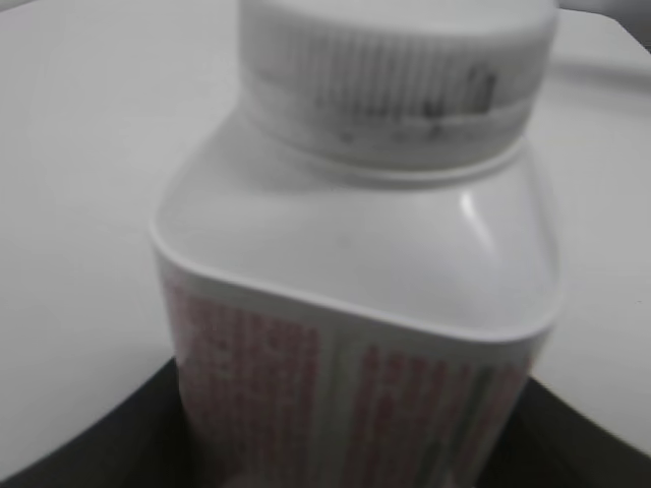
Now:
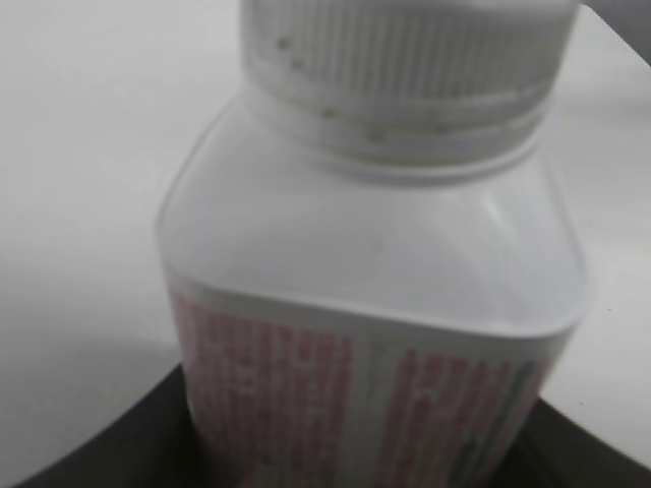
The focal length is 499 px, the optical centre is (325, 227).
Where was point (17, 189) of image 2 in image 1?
[79, 188]
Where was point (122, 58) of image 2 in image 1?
[166, 71]
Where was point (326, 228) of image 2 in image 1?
[363, 226]
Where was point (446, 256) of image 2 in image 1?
[476, 254]
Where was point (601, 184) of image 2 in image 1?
[623, 191]
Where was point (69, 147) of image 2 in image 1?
[124, 152]
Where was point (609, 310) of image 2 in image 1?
[632, 306]
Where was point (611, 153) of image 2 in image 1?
[633, 162]
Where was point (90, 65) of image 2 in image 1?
[137, 77]
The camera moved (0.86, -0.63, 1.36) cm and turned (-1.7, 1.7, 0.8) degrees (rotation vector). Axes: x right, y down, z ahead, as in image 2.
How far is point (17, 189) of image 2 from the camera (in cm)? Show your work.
In image 1: (79, 188)
Lens distortion: small
Without the rotation = (79, 188) rotated by (1.7, -1.7, -0.8) degrees = (59, 176)
Disparity in x = 59 - 17 = 42 px
Pixels from centre = 59 - 325 = -266 px
Depth = (focal length × move right - pixels from centre × move ahead) / disparity = (499 × 0.86 - (-266) × 1.36) / 42 = (429.14 - (-361.76)) / 42 = 790.9 / 42 = 18.8 cm
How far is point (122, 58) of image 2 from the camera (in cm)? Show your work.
In image 1: (166, 71)
Lens distortion: small
Without the rotation = (166, 71) rotated by (1.7, -1.7, -0.8) degrees = (146, 55)
Disparity in x = 146 - 122 = 24 px
Pixels from centre = 146 - 325 = -179 px
Depth = (focal length × move right - pixels from centre × move ahead) / disparity = (499 × 0.86 - (-179) × 1.36) / 24 = (429.14 - (-243.44)) / 24 = 672.58 / 24 = 28.0 cm
